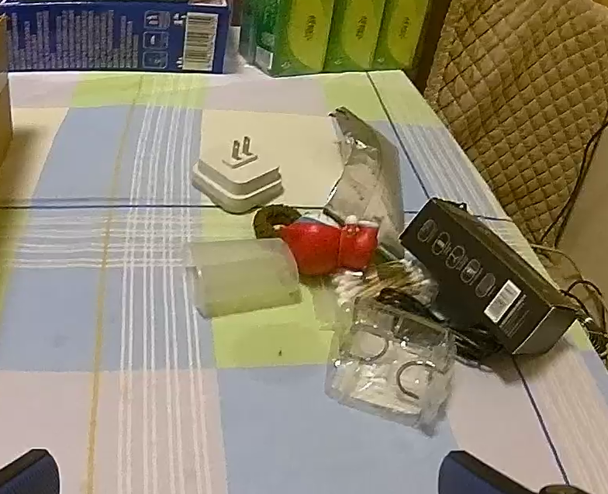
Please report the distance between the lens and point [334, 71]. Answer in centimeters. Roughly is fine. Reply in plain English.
In this image, the depth of point [334, 71] is roughly 74 centimeters.
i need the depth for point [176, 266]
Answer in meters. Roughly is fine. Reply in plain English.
The depth of point [176, 266] is 0.42 meters.
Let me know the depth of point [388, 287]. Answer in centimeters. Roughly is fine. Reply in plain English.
Point [388, 287] is at a depth of 41 centimeters.
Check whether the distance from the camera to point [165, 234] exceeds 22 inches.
Nope
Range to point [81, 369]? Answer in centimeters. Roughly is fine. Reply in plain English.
Measured from the camera, point [81, 369] is 33 centimeters away.
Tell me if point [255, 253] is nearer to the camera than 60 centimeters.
Yep
